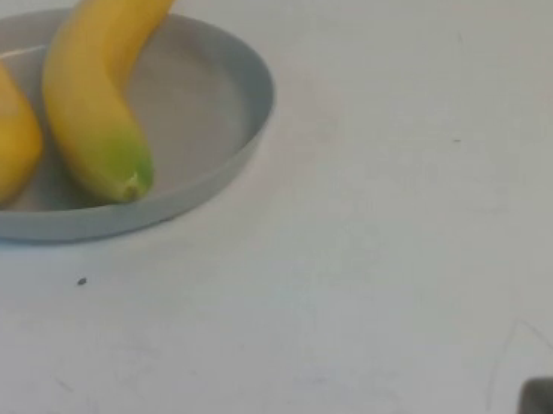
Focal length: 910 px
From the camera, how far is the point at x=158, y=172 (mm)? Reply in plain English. Relative to the camera, the point at x=158, y=172 sits at a depth of 425 millimetres.
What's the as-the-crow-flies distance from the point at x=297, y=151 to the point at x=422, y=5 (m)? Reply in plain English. The actual distance between the point at x=297, y=151 and the point at x=422, y=5 is close to 0.184 metres.
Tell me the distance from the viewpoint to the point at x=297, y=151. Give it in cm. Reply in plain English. The z-distance from the camera to the point at x=297, y=151 is 44.7 centimetres.
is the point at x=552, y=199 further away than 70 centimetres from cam no
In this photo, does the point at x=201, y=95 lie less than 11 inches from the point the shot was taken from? no
